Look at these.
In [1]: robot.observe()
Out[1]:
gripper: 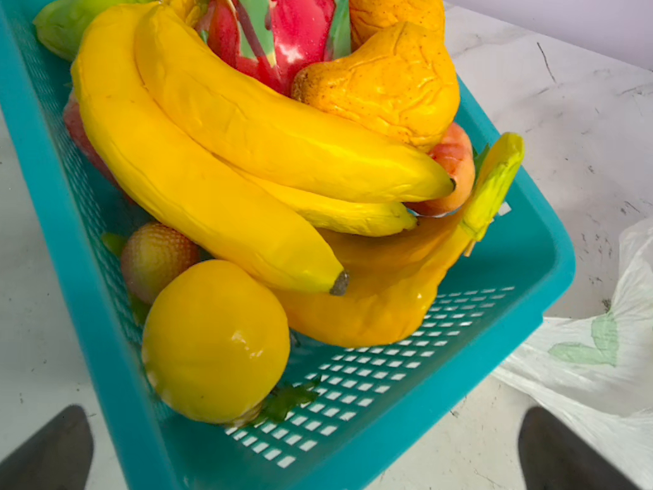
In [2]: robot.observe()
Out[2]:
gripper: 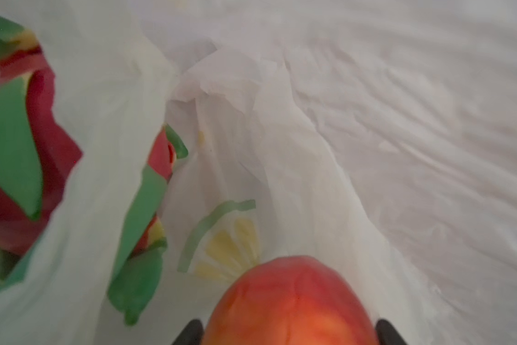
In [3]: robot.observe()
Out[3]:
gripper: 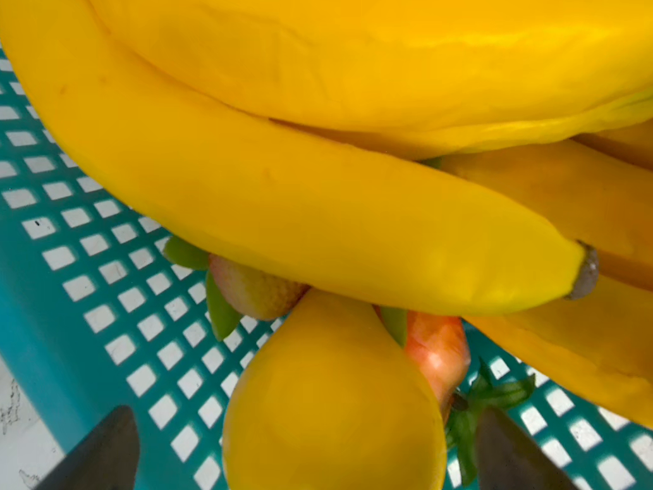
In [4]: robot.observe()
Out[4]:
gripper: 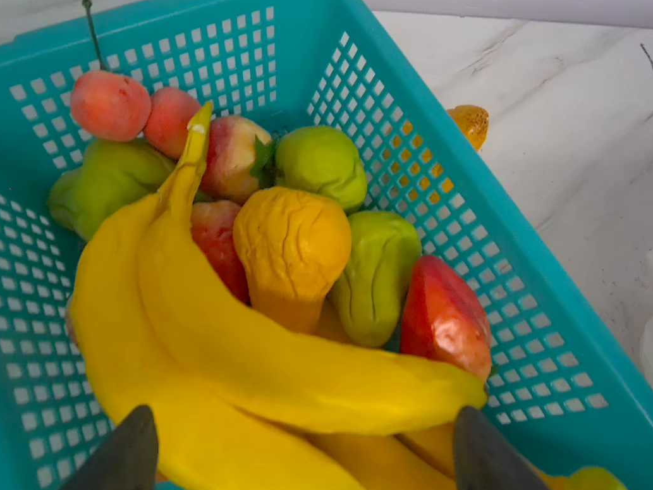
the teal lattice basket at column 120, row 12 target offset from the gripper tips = left: 11 centimetres, up: 6 centimetres, forward: 20 centimetres
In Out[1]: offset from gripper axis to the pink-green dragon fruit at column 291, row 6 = left: 1 centimetre, up: 7 centimetres
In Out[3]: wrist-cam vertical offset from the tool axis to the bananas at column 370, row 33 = up: 8 centimetres
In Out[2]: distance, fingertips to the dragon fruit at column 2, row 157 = 11 centimetres
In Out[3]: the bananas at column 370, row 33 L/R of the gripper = right
